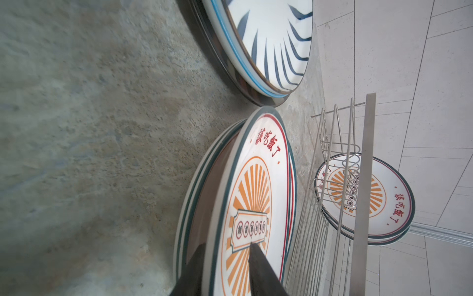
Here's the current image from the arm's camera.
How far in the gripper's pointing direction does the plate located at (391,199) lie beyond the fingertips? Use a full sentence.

Measured along the approach axis, the fingertips are short of the plate located at (391,199) by 208 millimetres.

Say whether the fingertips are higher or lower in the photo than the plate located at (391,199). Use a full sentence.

In the photo, the fingertips appear lower than the plate located at (391,199).

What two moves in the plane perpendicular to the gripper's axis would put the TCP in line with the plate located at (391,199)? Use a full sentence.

Aligning the claw with the plate located at (391,199) in the tool frame takes 349 millimetres to the right and 141 millimetres down.

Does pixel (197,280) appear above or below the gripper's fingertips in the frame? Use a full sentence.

In the frame, pixel (197,280) is below the gripper's fingertips.

